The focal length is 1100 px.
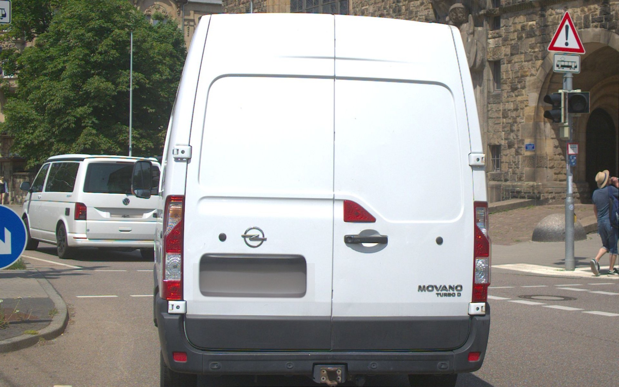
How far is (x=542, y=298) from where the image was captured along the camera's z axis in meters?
15.1

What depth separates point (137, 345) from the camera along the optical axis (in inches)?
383

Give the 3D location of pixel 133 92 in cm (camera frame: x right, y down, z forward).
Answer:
(-846, -471, 5368)

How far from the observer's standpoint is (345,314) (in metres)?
6.27

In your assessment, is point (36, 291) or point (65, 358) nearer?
point (65, 358)

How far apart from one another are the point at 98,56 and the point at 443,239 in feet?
158

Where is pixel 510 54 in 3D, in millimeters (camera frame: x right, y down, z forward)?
(6488, -4282, 35300)

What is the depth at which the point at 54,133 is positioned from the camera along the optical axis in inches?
2082

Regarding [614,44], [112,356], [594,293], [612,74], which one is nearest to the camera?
[112,356]

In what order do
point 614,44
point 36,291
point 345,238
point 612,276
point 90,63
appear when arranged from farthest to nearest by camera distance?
point 90,63
point 614,44
point 612,276
point 36,291
point 345,238

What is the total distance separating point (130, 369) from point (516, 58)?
28.2 meters

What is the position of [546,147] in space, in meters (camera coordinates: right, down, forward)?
(7.32, -1.28, 33.90)

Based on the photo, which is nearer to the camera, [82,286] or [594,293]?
[82,286]

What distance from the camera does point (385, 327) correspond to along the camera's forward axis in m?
6.31

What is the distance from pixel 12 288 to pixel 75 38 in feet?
141

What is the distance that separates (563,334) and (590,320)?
58.6 inches

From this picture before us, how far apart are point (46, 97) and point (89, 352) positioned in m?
45.4

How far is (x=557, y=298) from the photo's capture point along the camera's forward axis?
14970 millimetres

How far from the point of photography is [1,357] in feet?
30.4

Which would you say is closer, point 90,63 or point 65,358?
point 65,358

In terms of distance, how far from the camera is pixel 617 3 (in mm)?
31188

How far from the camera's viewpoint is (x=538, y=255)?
73.7ft

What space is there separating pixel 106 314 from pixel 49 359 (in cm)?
284
